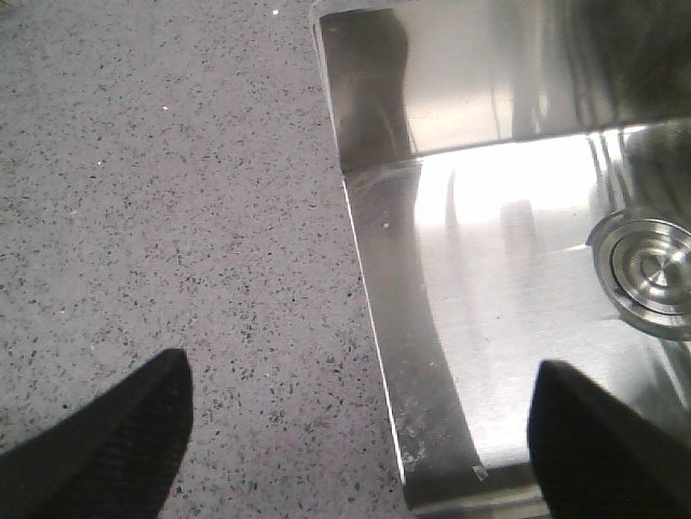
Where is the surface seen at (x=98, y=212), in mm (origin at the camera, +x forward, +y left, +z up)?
(301, 130, 13)

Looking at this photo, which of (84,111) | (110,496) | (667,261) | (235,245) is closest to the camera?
(110,496)

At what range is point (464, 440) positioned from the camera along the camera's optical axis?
0.437 m

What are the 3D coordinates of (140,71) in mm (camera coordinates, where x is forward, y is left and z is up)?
(350, 123, 107)

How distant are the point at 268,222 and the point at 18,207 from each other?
5.63 inches

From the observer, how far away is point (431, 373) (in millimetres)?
459

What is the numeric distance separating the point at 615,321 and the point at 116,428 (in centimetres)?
49.5

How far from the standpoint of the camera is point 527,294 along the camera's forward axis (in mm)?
490

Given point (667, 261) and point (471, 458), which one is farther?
point (667, 261)

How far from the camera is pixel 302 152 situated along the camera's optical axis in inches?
12.44

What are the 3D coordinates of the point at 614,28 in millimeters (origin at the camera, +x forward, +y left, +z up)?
(452, -244, 175)

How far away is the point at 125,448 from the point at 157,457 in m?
0.013

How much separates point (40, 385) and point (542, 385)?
0.789ft

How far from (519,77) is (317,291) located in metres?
0.331

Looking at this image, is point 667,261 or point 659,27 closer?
point 659,27

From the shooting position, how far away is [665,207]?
1.728 ft

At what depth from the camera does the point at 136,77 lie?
1.142 ft

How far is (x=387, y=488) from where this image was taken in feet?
0.751

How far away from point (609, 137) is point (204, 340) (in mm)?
488

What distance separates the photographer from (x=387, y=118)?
500mm

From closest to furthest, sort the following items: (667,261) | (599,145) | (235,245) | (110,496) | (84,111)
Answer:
(110,496), (235,245), (84,111), (667,261), (599,145)

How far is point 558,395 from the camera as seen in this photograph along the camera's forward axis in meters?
0.097

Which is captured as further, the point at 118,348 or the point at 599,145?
the point at 599,145
